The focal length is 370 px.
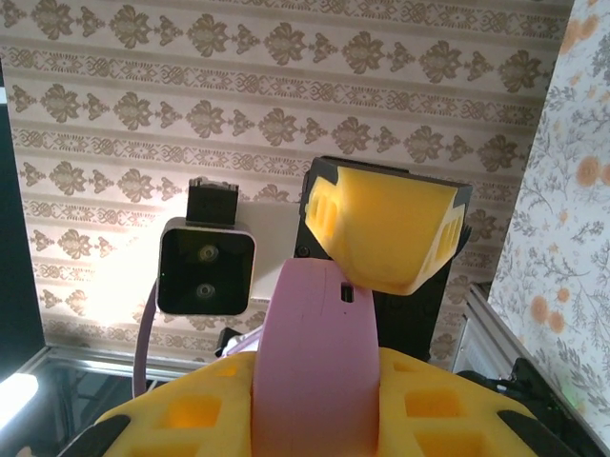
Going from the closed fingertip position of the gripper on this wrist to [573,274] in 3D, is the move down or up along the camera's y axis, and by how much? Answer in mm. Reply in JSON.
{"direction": "down", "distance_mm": 25}

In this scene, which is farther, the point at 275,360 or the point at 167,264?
the point at 167,264

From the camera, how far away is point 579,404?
1.452ft

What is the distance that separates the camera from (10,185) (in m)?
1.407

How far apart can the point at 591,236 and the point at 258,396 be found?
1.715 feet

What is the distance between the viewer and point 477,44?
62.8 centimetres

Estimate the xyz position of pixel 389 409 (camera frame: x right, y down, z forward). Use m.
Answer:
(0.015, 0.034, 0.069)

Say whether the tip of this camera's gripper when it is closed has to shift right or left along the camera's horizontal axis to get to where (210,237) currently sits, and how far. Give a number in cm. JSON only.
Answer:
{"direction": "left", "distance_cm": 4.4}

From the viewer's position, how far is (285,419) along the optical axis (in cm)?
7.0

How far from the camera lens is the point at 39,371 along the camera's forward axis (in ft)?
2.696

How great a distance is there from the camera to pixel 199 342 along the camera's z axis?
0.847 metres

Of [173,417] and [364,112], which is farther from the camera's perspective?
[364,112]

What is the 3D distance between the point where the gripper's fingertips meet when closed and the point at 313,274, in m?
0.024

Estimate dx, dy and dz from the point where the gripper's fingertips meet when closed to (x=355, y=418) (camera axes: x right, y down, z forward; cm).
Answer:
(0.8, 0.1, -2.3)

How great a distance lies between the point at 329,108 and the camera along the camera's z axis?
2.208 ft

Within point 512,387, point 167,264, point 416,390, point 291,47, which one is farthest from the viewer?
point 291,47

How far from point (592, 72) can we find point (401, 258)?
56.7 centimetres

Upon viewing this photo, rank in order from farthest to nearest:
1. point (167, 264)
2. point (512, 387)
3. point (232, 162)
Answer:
point (232, 162) > point (512, 387) > point (167, 264)

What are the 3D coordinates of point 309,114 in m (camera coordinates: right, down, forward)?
(0.003, -0.207, 0.678)

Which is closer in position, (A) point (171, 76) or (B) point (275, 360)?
(B) point (275, 360)

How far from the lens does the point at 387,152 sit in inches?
27.32

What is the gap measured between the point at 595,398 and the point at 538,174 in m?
0.319

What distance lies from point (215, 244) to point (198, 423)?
0.359ft

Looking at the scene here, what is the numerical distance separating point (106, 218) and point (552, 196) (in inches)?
31.55

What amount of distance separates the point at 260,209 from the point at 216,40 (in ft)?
1.897

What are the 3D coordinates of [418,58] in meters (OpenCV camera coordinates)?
(0.192, -0.294, 0.640)

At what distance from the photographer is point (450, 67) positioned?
2.106 ft
